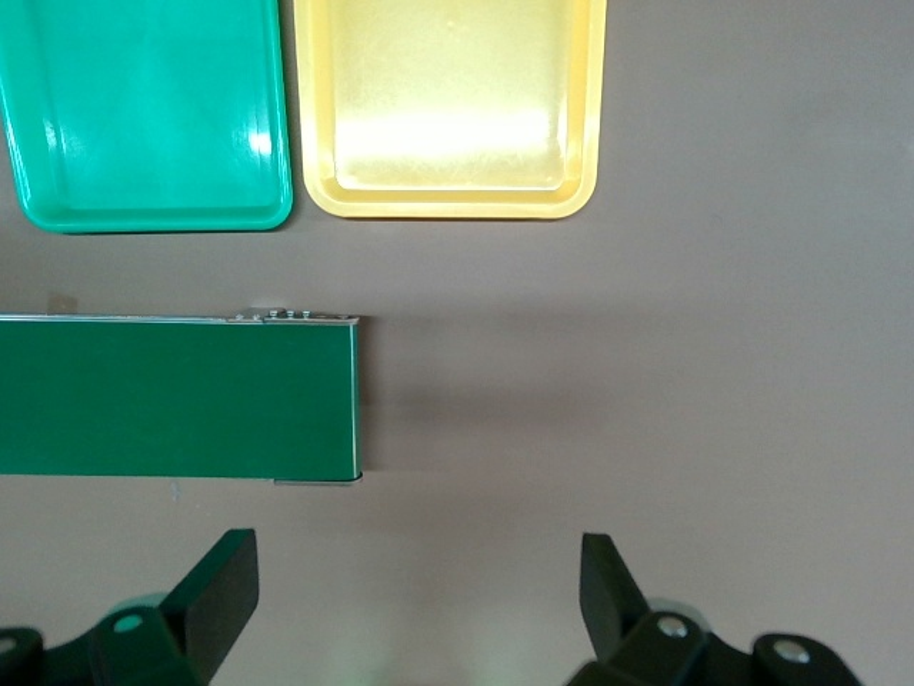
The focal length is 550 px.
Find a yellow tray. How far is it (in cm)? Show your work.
Pixel: (449, 107)
Endpoints: (302, 109), (599, 109)
Size in pixels = 599 − 302 = 297 px
True size ≈ 26.5 cm
Distance from the camera = focal length × true size ÷ size in pixels = 550 × 26.5 ÷ 297 = 49.1 cm
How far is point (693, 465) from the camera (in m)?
0.59
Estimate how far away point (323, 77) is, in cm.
49.6
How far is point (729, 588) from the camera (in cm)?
62.4
